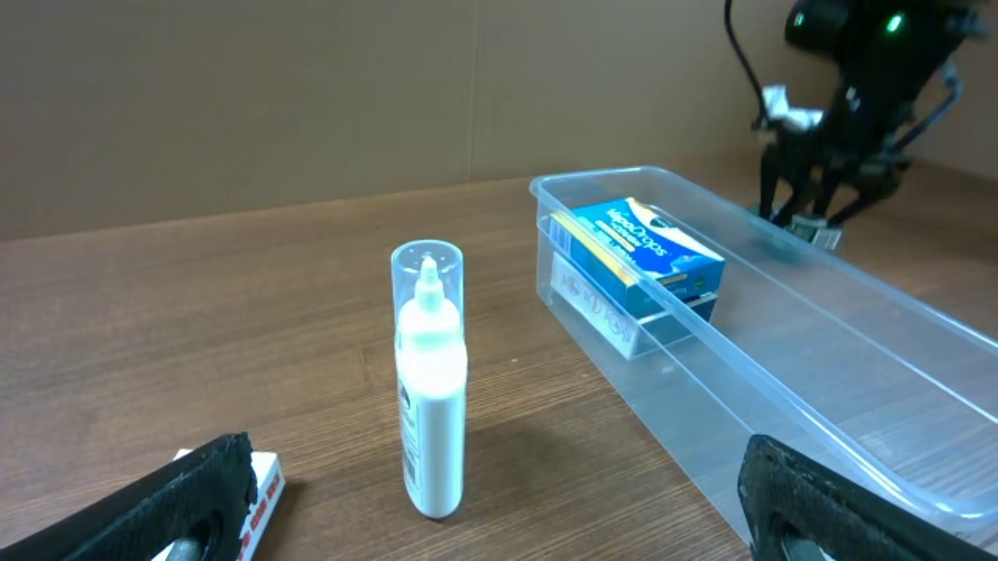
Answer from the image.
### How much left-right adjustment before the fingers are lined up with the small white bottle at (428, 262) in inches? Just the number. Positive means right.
-1.1

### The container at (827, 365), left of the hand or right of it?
right

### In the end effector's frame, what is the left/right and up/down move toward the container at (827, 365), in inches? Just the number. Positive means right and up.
[8.5, -4.8]

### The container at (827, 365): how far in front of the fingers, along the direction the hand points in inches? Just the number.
7.9

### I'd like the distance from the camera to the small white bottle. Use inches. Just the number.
7.9

